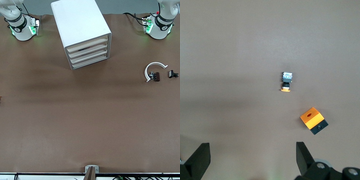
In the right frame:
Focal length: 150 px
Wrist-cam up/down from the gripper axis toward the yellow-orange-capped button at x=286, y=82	up
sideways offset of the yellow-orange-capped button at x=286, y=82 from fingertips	right by 4.3 inches
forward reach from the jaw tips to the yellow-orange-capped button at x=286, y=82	16.8 inches
